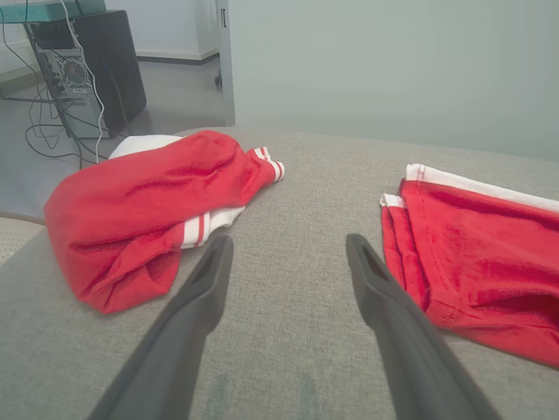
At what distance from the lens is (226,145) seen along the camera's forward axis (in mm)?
291

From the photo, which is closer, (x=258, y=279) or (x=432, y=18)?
(x=258, y=279)

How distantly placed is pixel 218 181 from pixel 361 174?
16.2 centimetres

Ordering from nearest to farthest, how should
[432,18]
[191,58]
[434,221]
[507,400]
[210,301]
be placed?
1. [210,301]
2. [507,400]
3. [434,221]
4. [432,18]
5. [191,58]

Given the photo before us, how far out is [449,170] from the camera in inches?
12.96

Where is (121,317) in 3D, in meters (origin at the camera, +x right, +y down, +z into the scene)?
(-0.102, 0.070, 0.193)

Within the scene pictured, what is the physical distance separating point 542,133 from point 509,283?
2.075 feet

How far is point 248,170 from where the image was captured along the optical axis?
0.941ft

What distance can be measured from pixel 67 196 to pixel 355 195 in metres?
0.241

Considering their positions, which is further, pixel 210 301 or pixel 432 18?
pixel 432 18

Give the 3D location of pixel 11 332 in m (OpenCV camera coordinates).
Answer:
(-0.175, 0.080, 0.189)

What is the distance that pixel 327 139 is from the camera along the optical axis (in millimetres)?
417

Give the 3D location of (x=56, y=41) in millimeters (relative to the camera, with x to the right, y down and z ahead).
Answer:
(-702, -527, 889)

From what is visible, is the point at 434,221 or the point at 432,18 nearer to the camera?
the point at 434,221

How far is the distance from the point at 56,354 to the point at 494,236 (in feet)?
1.025

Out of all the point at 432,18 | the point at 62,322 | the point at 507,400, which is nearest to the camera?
the point at 507,400

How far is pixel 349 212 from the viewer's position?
0.263 metres

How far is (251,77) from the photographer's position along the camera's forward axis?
0.662m

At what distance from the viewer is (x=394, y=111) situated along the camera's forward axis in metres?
0.635

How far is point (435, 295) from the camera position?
181 millimetres

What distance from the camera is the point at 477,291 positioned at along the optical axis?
7.25 inches

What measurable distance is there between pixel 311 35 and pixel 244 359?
1.996 feet

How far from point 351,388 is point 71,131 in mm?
1379
